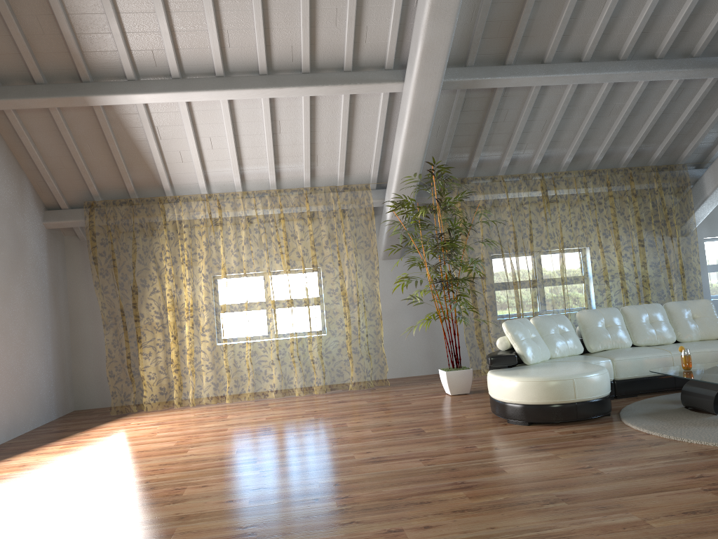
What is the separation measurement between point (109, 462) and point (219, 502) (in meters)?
1.75

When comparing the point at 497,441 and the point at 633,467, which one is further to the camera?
the point at 497,441

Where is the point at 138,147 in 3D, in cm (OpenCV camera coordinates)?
(-248, -137, 699)

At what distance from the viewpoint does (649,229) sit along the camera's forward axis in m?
13.2

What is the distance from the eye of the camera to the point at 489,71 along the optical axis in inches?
255

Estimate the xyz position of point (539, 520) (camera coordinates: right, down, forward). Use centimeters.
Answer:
(81, 112, 279)

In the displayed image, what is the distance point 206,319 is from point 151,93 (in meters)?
9.85

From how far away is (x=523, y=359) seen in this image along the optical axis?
5475 millimetres

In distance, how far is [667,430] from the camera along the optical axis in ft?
13.7

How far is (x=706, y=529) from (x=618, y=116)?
609cm

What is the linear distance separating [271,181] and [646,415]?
16.2 ft

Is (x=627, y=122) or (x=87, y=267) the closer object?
(x=627, y=122)

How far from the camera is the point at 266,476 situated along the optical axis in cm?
396

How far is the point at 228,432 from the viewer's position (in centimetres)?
559

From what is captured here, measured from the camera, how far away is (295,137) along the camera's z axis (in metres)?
7.18

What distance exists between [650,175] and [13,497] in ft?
42.0

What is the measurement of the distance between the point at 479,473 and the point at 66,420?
5.51m

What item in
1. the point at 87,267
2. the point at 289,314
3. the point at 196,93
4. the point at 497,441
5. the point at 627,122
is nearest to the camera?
the point at 497,441

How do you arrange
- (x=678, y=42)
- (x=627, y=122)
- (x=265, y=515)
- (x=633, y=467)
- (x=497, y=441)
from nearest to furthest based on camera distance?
1. (x=265, y=515)
2. (x=633, y=467)
3. (x=497, y=441)
4. (x=678, y=42)
5. (x=627, y=122)

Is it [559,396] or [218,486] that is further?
[559,396]

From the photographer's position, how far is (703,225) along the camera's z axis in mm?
9310

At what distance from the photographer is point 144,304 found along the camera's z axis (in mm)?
16016

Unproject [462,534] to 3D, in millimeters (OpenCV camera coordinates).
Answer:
(449, 1149, 2700)
